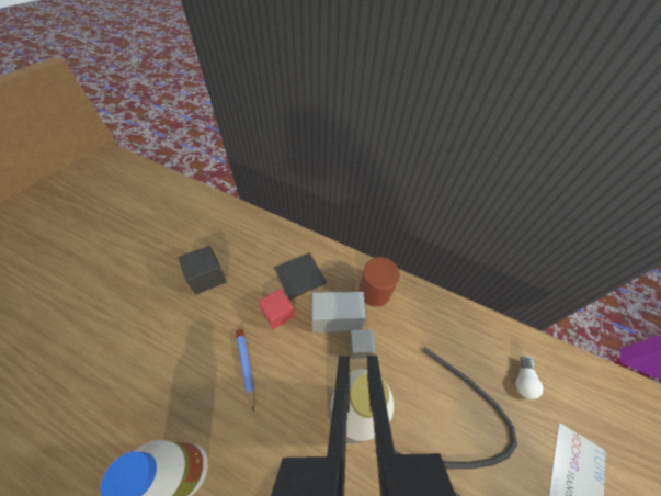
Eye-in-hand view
**Question:** I want to know how far the cube seen at (276, 308) is from the camera. Use a full sentence.
**Answer:** The picture puts the cube seen at (276, 308) at a depth of 383 millimeters.

**Question:** Please report the distance between the lens and the pencil seen at (246, 367). Use a full sentence.
**Answer:** Along the camera's viewing axis, the pencil seen at (246, 367) is 365 millimeters out.

**Question:** Find the distance between the block seen at (362, 344) and the camera. Use a full sentence.
**Answer:** The distance between the lens and the block seen at (362, 344) is 365 millimeters.

**Question:** Next: the spot at pixel (249, 224) or the cylinder seen at (378, 281), which is closer to the camera? Use a full sentence.
**Answer:** Measured from the camera, the closer of the spot at pixel (249, 224) and the cylinder seen at (378, 281) is the cylinder seen at (378, 281).

**Question:** Estimate how far from the lens the tile seen at (299, 275) is. Use a full sentence.
**Answer:** The z-distance from the camera to the tile seen at (299, 275) is 447 millimeters.

**Question:** Give the 3D distance separating the spot at pixel (272, 267) and the block seen at (362, 344). Use a full sentence.
**Answer:** The real-world distance between the spot at pixel (272, 267) and the block seen at (362, 344) is approximately 183 millimeters.

